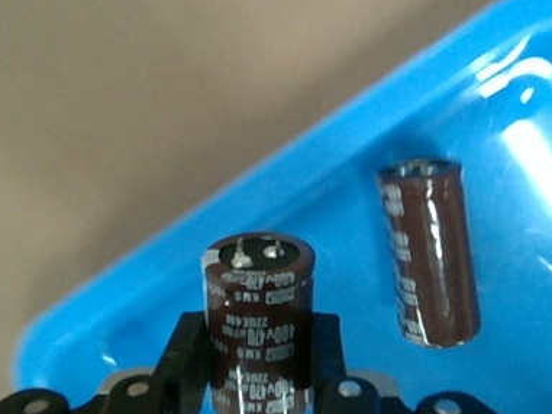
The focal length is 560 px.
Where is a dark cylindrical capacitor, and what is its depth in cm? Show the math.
Pixel: (257, 271)
Edge pixels: (209, 332), (309, 332)
Span in pixels = 309 - 209 = 100 px
Physical span ~ 2.6 cm
Depth = focal length * physical span / span in pixels = 560 * 2.6 / 100 = 14.6 cm
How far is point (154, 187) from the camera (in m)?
0.224
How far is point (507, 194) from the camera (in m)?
0.205
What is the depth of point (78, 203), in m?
0.229
